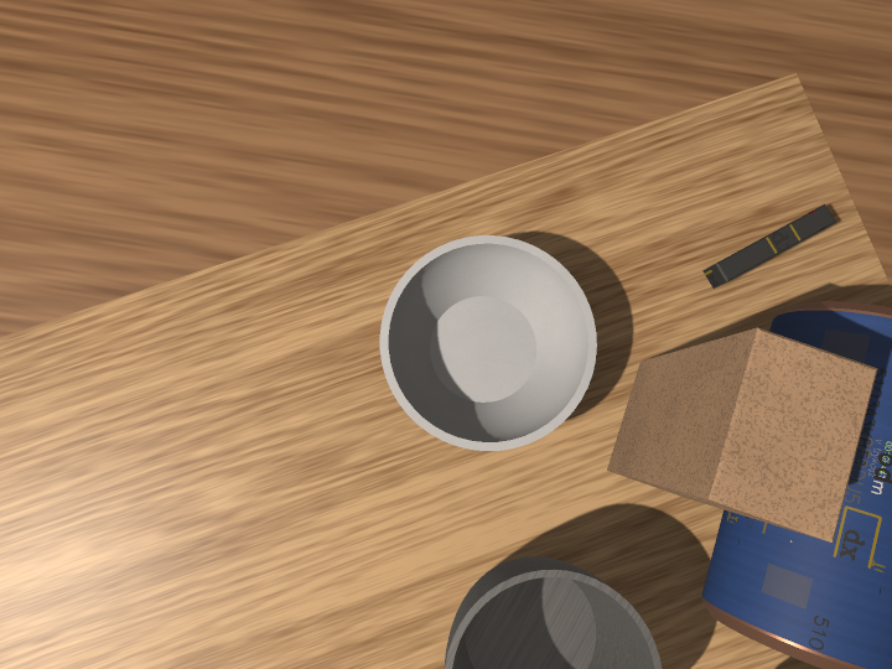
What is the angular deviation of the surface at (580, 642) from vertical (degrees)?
90
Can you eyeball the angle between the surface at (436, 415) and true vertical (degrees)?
26
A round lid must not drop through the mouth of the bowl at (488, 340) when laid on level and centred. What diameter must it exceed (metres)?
0.077
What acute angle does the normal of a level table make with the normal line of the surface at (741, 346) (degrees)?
90
